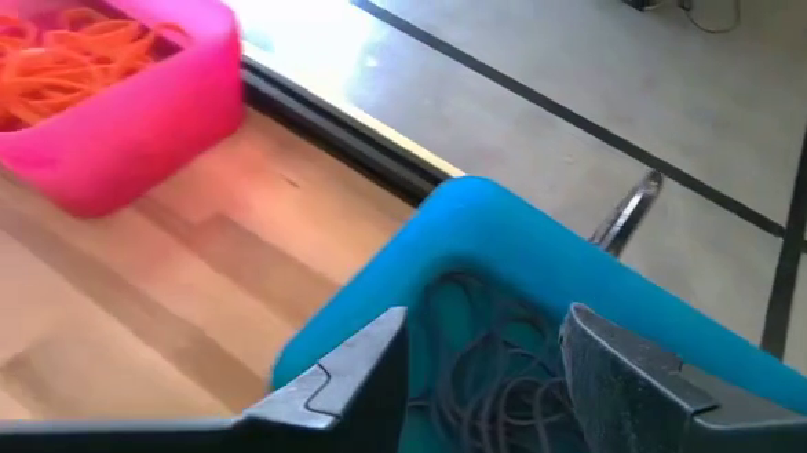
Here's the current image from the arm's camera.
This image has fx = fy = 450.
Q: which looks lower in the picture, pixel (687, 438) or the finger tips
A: Pixel (687, 438).
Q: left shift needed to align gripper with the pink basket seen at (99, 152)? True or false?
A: True.
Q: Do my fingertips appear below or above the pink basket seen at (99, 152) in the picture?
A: Below.
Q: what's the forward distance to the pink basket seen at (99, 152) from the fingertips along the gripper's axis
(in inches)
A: About 4.2 in.
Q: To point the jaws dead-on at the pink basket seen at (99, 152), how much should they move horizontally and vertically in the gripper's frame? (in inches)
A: Left 6.6 in; up 1.0 in.
